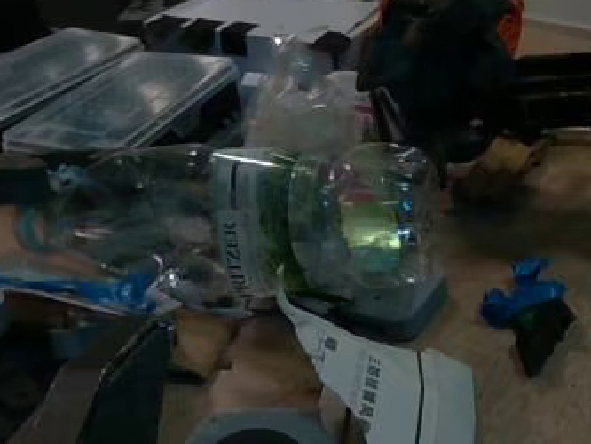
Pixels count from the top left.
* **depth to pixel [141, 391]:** 0.093 meters
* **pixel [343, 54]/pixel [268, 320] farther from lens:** pixel [343, 54]
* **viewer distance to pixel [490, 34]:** 0.375 meters
